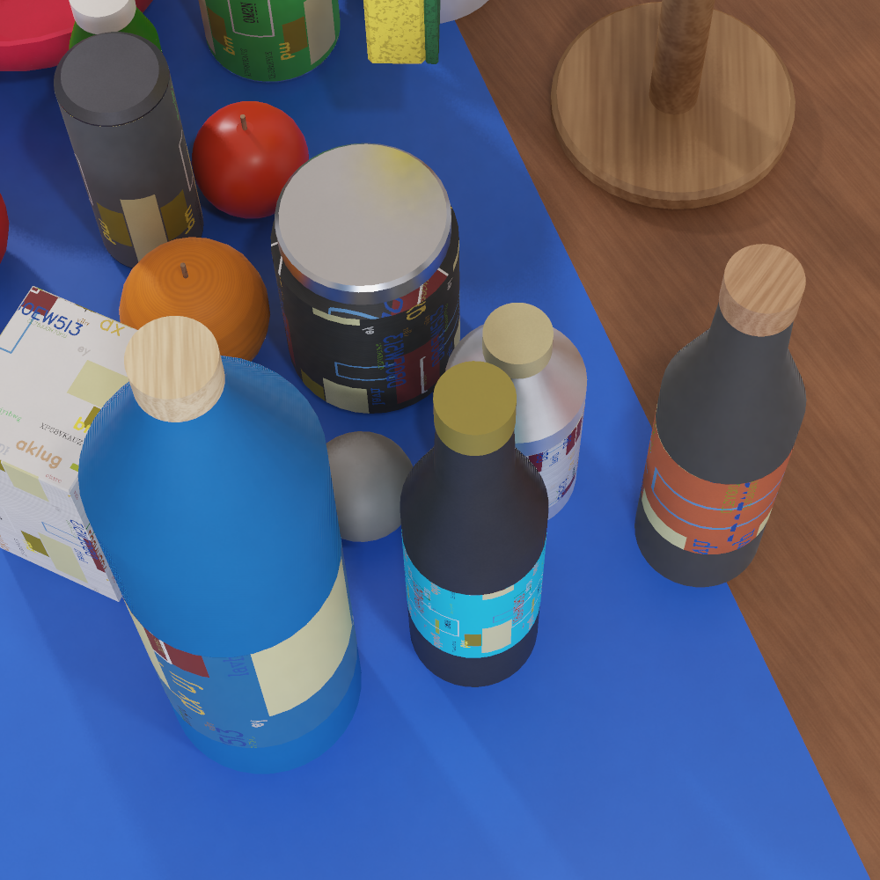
Question: Compute the depth of the can seen at (128,143) in camera coordinates. Use cm. Answer in JSON.
Answer: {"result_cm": 86.9}

Question: Which is nearer in depth, the bottle seen at (226,547) or the surface at (785,545)? Answer in JSON.
Answer: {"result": "bottle seen at (226,547)"}

Question: Quick one: depth of the ball seen at (367,484)? Use cm. Answer in JSON.
Answer: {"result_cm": 86.3}

